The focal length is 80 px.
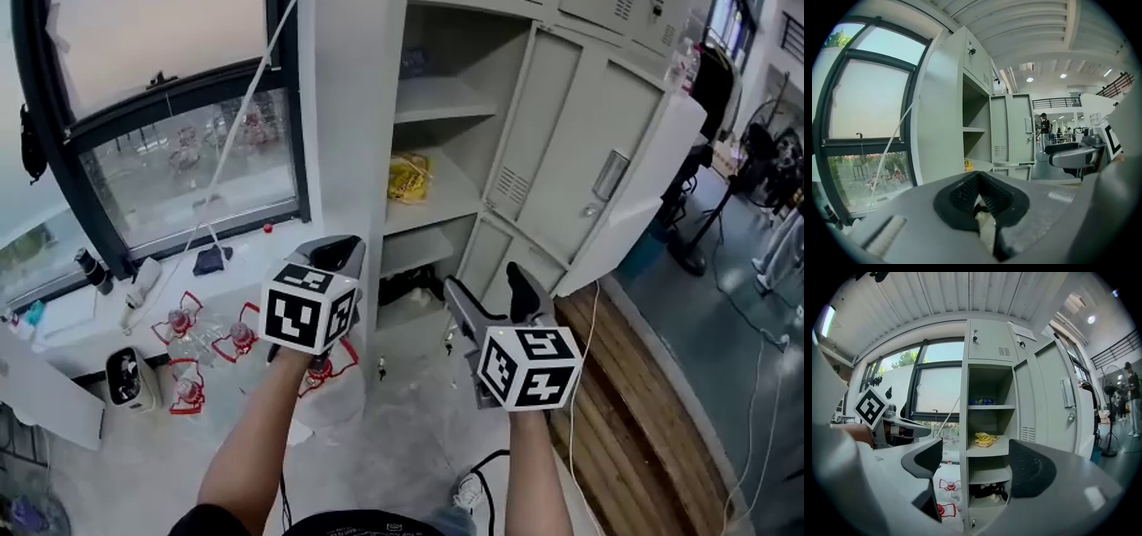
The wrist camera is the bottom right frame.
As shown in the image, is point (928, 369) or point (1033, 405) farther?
point (928, 369)

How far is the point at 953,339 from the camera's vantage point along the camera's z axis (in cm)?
124.2

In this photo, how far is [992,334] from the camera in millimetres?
412

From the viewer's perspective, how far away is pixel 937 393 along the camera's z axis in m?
1.08

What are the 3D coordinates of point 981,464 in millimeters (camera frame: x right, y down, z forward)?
(39, 492, 513)

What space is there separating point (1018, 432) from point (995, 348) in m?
0.47

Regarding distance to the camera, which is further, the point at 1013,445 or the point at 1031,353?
the point at 1031,353

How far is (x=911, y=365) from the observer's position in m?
1.14

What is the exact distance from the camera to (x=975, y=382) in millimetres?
665

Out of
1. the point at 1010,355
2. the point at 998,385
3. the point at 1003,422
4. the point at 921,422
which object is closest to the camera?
the point at 1010,355

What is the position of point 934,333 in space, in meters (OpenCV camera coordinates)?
(-0.796, -1.290, 1.093)

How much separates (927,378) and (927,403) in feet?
1.37

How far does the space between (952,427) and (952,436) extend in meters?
0.12

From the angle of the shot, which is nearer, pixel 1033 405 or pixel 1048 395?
pixel 1048 395

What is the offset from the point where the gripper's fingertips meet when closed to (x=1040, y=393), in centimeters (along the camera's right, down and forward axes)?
(24.7, -8.5, 13.6)

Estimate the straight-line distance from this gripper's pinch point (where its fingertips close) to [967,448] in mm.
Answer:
289

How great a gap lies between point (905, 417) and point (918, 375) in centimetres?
70.0

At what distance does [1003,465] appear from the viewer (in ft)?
1.54

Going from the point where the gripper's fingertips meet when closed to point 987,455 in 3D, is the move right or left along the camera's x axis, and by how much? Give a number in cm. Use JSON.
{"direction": "right", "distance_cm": 5.7}

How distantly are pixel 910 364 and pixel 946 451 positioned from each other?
1.71 metres

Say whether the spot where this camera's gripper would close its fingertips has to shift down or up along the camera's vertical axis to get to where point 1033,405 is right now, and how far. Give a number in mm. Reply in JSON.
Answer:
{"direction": "up", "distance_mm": 39}

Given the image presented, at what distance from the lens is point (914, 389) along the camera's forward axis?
40.36 inches

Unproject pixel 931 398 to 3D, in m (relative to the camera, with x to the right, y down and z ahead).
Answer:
(-0.679, -0.049, 1.067)

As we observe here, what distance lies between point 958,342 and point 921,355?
722 millimetres

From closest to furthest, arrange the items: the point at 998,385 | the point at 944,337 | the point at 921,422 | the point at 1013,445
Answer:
the point at 1013,445 < the point at 998,385 < the point at 921,422 < the point at 944,337

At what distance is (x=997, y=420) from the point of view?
0.72 metres

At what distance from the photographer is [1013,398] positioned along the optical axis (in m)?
0.42
